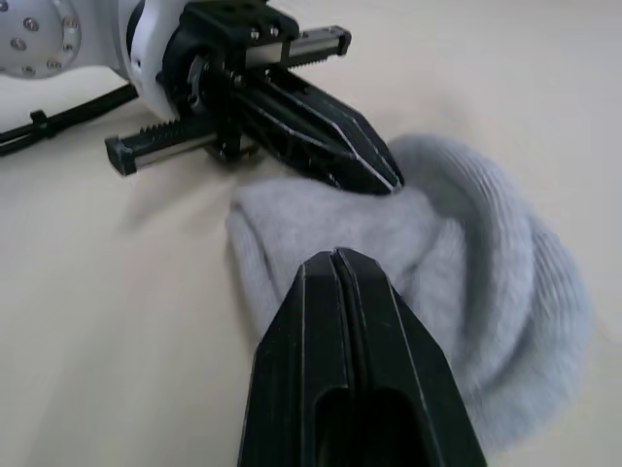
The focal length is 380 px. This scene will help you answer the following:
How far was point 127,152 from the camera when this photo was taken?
13.8 cm

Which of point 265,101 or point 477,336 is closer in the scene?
point 477,336

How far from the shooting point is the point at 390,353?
6.0 centimetres

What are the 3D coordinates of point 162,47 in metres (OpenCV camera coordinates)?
(-0.060, -0.074, 0.153)

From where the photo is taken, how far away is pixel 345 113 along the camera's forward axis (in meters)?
0.147

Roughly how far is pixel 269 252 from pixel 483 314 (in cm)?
6.5

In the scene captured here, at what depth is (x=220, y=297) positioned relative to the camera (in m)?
0.127

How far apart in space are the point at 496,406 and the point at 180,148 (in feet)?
0.448

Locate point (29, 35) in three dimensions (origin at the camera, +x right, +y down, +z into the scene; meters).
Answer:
(-0.124, -0.086, 0.166)

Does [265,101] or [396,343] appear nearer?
[396,343]

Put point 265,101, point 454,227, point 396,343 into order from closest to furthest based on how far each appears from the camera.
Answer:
point 396,343
point 454,227
point 265,101

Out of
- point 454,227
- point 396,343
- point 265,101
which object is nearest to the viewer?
point 396,343

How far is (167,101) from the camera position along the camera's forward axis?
16.1 centimetres

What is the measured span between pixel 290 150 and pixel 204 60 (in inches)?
1.86

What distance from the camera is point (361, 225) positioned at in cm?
12.2

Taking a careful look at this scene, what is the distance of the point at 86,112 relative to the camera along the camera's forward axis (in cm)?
23.3

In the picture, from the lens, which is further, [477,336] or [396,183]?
[396,183]

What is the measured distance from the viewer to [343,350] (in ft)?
0.200

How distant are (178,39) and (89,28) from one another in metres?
0.061

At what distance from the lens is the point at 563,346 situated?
7.8cm

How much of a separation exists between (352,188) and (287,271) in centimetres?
4.7

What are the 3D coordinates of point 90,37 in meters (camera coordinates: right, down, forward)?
(-0.104, -0.092, 0.178)
